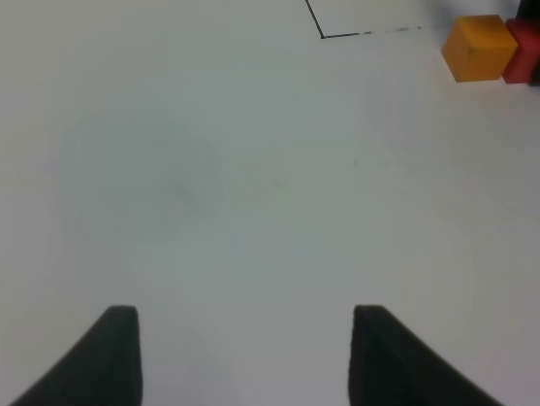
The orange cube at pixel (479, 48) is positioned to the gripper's right.
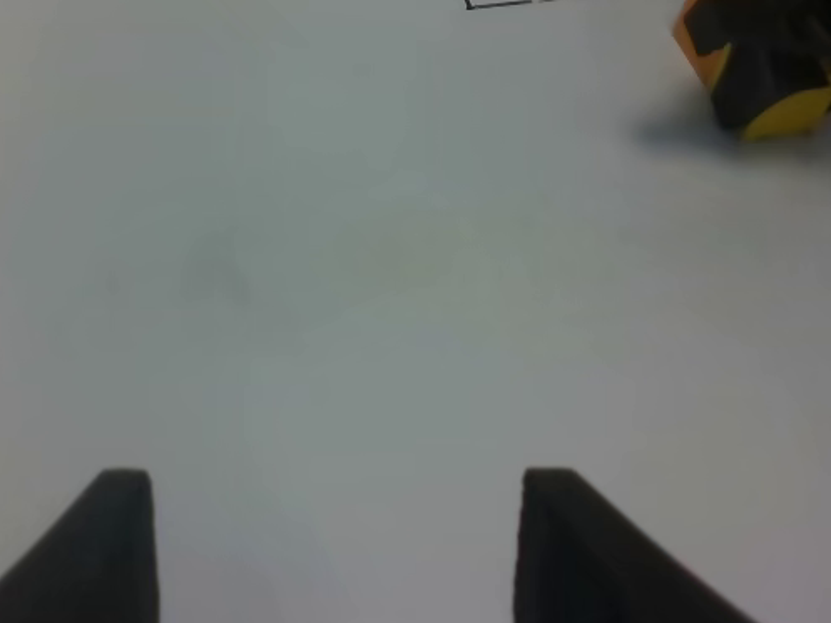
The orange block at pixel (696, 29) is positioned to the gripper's right.
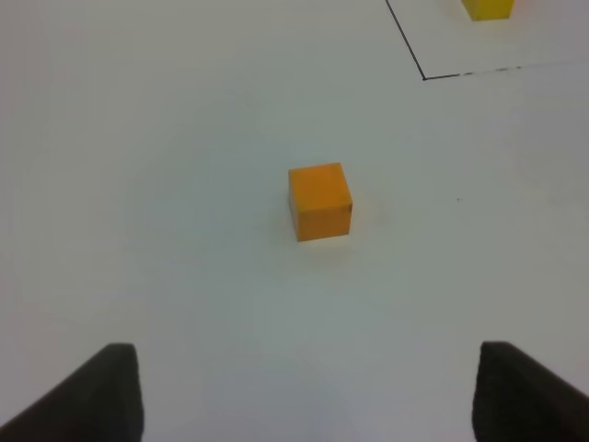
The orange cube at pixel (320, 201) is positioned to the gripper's right.
